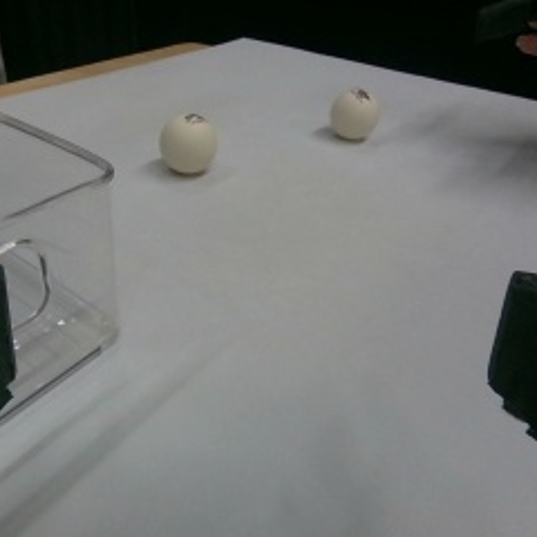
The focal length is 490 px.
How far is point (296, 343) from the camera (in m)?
0.219
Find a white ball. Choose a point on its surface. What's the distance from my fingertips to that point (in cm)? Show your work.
Where the fingertips would meet: at (247, 301), depth ~ 11.4 cm
White ball: at (186, 135), depth ~ 32.1 cm
Ahead = object depth - fingertip depth = 32.1 - 11.4 = 20.7 cm
Right of the fingertips ~ -2.2 cm
Down from the fingertips ~ -9.6 cm
Distance = sqrt(ahead**2 + right**2 + down**2) = sqrt(20.7**2 + (-2.2)**2 + (-9.6)**2) = 22.9 cm
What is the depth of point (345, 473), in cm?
16.9
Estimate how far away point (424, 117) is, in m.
0.467
